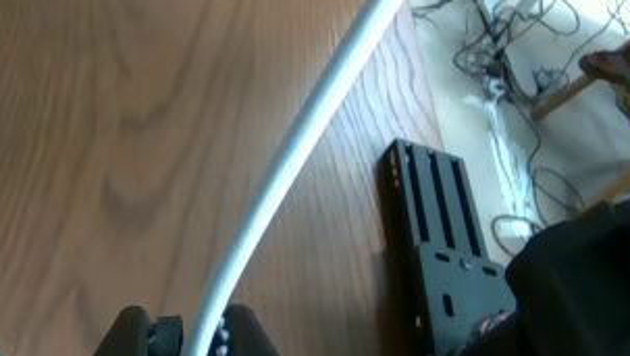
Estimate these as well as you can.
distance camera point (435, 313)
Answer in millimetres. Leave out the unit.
435

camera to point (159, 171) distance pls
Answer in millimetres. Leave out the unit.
436

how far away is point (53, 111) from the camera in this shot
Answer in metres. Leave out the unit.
0.424

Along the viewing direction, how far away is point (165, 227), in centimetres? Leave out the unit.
41.2

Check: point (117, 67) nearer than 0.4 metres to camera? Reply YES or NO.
NO

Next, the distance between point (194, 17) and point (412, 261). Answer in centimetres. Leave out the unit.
26.2

